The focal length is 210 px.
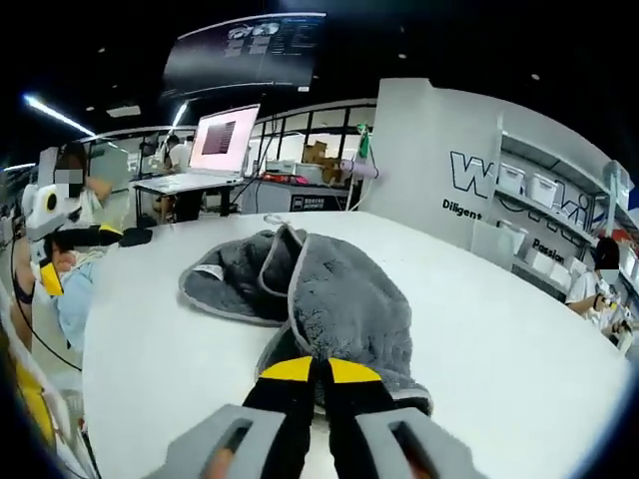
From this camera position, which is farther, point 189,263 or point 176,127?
point 176,127

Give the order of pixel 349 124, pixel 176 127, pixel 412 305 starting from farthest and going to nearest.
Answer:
pixel 176 127 → pixel 349 124 → pixel 412 305

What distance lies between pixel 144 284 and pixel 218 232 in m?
0.275

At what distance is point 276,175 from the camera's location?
228.5 centimetres

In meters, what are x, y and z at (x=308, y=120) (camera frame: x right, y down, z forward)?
(-0.288, -3.022, 3.960)

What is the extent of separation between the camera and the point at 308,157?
266.3cm

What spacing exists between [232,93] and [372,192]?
2.455 meters

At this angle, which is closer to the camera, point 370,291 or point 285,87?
point 370,291

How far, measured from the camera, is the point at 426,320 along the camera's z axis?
28.6cm

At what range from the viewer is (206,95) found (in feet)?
1.482

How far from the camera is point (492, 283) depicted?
456 millimetres

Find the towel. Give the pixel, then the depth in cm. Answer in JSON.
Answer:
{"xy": [328, 300], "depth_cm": 17.7}

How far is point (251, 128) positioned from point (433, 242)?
0.758 meters

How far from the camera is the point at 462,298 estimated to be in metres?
0.363

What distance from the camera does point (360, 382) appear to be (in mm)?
80

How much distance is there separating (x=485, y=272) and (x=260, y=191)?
2.385m

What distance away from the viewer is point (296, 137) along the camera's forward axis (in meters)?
4.257

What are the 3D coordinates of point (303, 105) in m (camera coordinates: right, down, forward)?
(-0.406, -3.414, 3.847)
